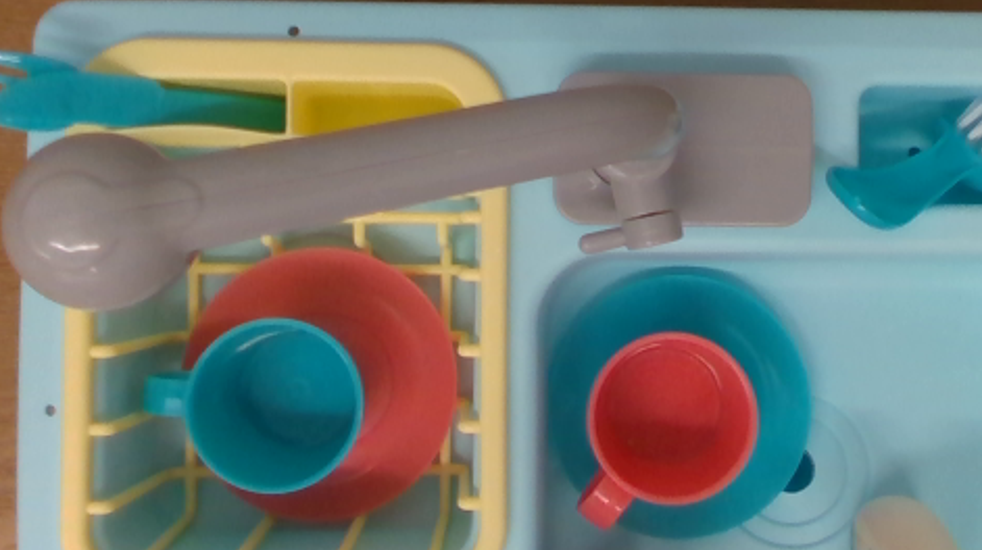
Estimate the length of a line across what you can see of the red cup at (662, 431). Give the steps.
Real size ≈ 5.7 cm
Endpoints: (588, 424), (754, 441)
Size in the image = √((754 - 588)² + (441 - 424)²) = 167 px
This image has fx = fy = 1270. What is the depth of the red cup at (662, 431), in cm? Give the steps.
Depth = focal length × real size / size in the image = 1270 × 5.7 / 167 = 43.3 cm
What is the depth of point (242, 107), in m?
0.43
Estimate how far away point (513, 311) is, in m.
0.42
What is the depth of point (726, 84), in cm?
40.4
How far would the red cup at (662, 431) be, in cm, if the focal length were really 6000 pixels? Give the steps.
Depth = focal length × real size / size in the image = 6000 × 5.7 / 167 = 204.8 cm
